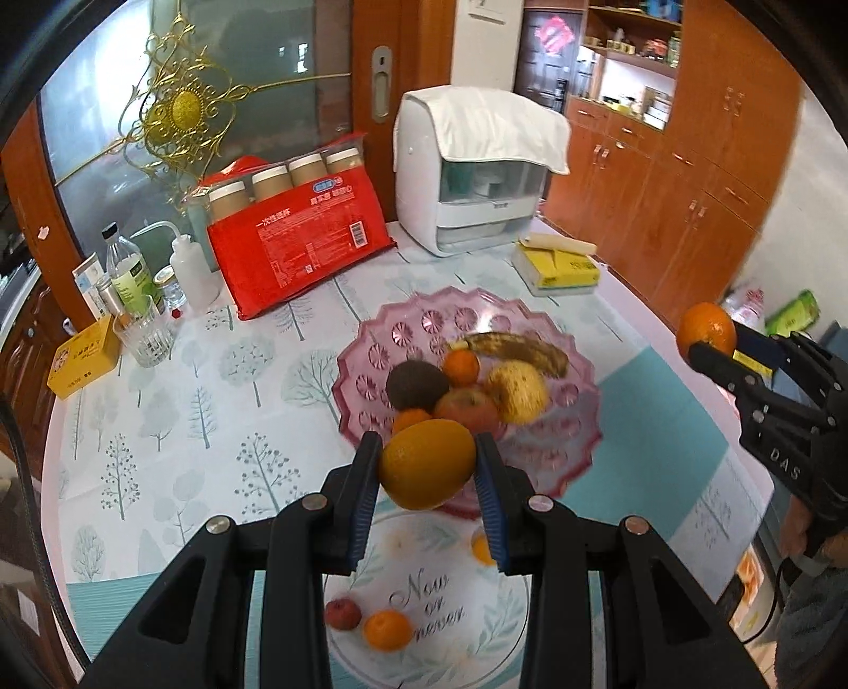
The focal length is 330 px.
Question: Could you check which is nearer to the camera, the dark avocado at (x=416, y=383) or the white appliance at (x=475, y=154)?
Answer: dark avocado

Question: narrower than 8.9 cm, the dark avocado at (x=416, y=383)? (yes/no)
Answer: Yes.

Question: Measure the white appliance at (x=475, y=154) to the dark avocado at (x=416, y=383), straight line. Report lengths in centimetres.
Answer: 33.7

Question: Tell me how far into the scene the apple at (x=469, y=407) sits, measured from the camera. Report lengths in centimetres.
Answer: 30.8

